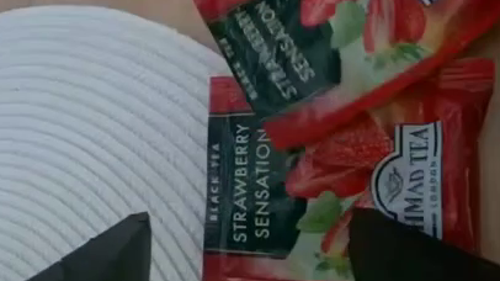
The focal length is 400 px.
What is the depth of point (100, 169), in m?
0.145
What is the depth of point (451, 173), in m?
0.094
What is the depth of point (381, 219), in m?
0.095
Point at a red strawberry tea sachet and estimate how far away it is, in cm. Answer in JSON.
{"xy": [394, 164], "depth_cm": 9.9}
